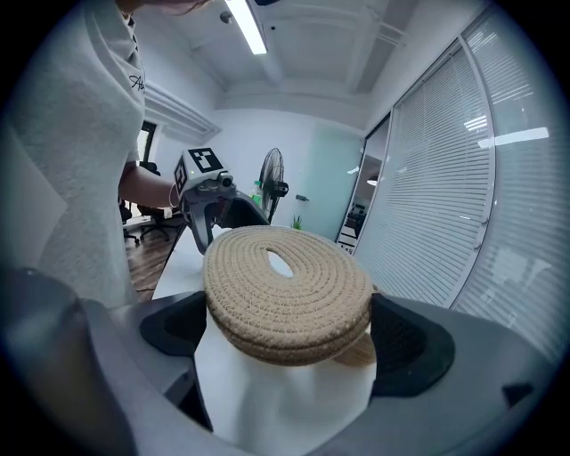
Query: Which one is closer up, pixel 377,151 or pixel 250,142?
Result: pixel 377,151
Query: Depth check: which is nearer the camera, pixel 250,143 or pixel 189,153?
Result: pixel 189,153
Query: Pixel 250,142 is how far from pixel 330,133? Measure in meters.
Result: 1.42
Query: How far is pixel 330,133 from me, looking through this camera? Measure in meters.
Result: 1.92
